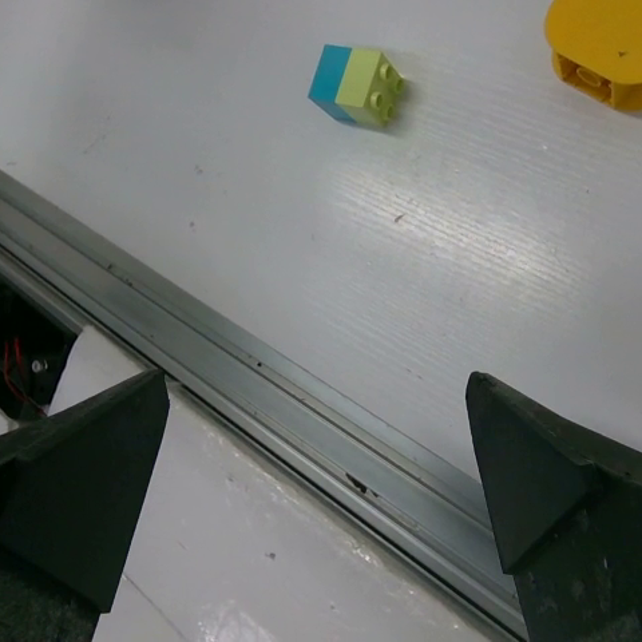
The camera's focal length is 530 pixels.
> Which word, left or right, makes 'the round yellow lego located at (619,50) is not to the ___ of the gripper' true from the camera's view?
Left.
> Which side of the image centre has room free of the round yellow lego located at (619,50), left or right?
Left.
